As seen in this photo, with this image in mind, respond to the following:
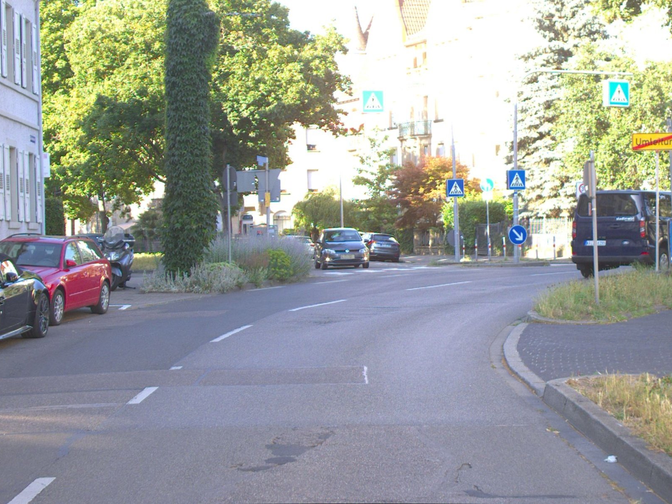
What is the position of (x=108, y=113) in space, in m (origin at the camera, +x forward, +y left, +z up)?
(60.67, 9.59, 5.79)

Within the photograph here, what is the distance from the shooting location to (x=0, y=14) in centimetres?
3451

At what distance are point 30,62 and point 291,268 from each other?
883cm

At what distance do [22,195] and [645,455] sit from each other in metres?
28.7

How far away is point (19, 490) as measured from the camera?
29.3ft

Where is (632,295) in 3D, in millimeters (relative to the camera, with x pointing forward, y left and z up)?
(23507, -4861, -716)

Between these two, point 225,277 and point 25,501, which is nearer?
point 25,501

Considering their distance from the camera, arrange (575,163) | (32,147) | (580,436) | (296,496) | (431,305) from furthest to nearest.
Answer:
(575,163) → (32,147) → (431,305) → (580,436) → (296,496)

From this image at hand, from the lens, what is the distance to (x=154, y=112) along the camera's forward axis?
54286 mm

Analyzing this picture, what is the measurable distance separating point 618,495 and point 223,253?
980 inches

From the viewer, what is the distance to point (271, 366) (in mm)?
15761

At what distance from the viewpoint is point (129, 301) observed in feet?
98.1

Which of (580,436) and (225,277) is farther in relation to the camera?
(225,277)

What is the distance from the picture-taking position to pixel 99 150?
209 feet

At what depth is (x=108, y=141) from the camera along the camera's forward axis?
61344mm

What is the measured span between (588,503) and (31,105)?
31.3 m

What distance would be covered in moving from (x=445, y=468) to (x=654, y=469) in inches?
56.3

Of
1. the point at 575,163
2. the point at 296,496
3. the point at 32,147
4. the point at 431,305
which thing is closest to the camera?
the point at 296,496

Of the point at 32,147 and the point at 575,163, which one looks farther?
the point at 575,163

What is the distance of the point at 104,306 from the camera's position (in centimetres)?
2557

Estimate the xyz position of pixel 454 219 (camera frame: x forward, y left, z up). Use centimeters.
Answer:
(7857, -646, 174)

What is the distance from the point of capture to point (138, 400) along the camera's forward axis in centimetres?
1328

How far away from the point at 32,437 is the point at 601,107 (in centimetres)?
4676
